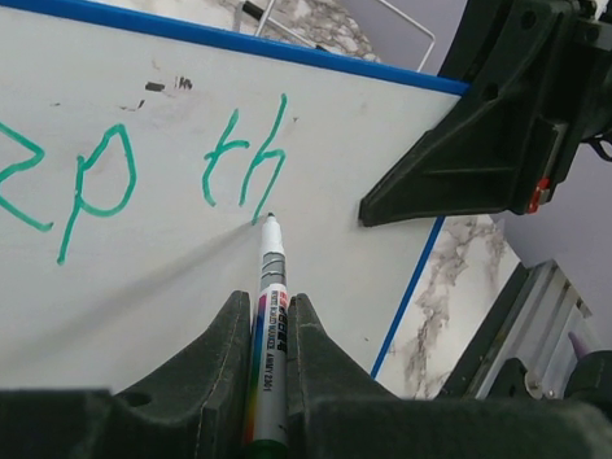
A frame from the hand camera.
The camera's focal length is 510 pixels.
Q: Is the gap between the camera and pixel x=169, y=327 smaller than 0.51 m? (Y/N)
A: Y
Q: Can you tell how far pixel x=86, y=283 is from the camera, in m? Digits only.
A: 0.190
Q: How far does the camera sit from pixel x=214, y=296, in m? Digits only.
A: 0.227
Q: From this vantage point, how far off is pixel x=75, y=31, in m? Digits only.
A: 0.145
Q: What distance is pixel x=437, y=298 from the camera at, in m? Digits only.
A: 0.504
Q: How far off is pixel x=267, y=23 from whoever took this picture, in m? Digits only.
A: 0.524
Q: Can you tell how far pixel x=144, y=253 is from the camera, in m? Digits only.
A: 0.197
